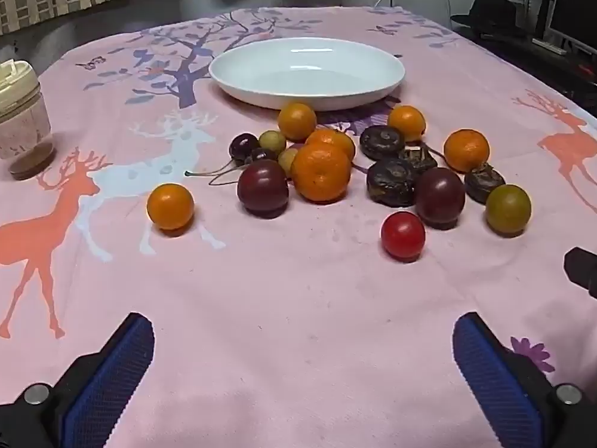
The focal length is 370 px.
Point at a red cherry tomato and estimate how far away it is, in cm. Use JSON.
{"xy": [402, 233], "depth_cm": 23.3}
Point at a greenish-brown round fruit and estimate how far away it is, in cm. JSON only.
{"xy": [508, 206], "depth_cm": 24.3}
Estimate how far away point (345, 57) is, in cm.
52.8
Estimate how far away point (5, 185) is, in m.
0.322
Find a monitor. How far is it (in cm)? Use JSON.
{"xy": [587, 14], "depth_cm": 102.4}
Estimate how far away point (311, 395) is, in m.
0.161
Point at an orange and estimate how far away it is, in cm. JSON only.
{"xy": [322, 168], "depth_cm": 26.8}
